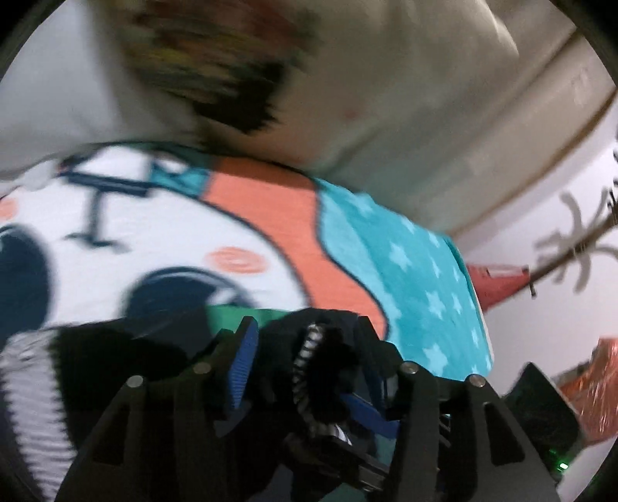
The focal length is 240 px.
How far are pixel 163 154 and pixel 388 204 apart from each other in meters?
0.395

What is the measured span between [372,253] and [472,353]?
1.143 feet

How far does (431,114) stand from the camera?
0.255 meters

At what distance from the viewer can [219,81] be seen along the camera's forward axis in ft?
0.435

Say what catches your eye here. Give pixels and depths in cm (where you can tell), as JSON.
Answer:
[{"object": "pants", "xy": [321, 367]}, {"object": "bright blanket", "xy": [406, 263], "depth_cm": 35.7}]

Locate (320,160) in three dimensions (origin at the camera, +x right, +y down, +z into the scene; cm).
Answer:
(1.7, -12.0, 27.2)

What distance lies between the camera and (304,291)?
21.6 cm

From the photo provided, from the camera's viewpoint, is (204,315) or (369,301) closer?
(204,315)

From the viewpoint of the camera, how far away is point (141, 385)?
60 millimetres

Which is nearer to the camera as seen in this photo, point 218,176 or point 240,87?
point 240,87

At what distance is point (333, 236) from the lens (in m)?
0.274

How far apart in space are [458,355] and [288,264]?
14.03 inches

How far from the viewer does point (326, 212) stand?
0.935 feet

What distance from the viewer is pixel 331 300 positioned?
231 mm

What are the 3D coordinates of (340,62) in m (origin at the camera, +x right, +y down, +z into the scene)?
(0.024, -0.141, 0.126)

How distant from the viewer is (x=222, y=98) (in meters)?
0.152

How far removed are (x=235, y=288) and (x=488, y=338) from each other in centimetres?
69.0

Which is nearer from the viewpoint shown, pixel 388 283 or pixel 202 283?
pixel 202 283
